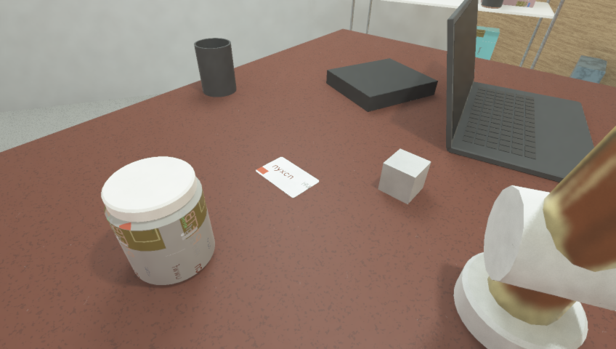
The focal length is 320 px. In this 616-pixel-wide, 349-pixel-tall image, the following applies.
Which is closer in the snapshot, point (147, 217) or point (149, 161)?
point (147, 217)

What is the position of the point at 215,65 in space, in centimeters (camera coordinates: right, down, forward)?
(-18.8, -22.0, 65.5)

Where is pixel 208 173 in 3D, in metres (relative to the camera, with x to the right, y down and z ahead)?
(-0.150, -0.002, 0.488)

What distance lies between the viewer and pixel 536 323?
27.7cm

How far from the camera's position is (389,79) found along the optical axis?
2.313 feet

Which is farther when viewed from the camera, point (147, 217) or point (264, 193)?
point (264, 193)

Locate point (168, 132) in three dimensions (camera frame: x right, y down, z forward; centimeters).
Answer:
(-24.9, -7.5, 57.8)

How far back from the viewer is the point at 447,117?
1.684ft

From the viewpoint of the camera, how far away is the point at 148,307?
320 millimetres

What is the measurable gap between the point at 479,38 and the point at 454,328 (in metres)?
1.276

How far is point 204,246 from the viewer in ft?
1.116

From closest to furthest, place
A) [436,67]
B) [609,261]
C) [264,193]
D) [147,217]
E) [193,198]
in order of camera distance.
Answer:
1. [609,261]
2. [147,217]
3. [193,198]
4. [264,193]
5. [436,67]

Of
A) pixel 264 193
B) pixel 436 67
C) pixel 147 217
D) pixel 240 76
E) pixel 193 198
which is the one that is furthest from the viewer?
pixel 436 67

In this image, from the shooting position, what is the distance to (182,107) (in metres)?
0.656

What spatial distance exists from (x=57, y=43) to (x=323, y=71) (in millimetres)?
2323

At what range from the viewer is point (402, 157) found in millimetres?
449

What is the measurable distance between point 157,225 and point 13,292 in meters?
0.189

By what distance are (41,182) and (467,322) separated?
571mm

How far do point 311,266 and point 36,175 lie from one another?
43.2 centimetres

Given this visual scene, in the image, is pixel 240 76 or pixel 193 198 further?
pixel 240 76

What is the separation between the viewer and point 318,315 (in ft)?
1.040

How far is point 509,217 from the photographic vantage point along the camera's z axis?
25.8cm

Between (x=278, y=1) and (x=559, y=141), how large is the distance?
8.000ft
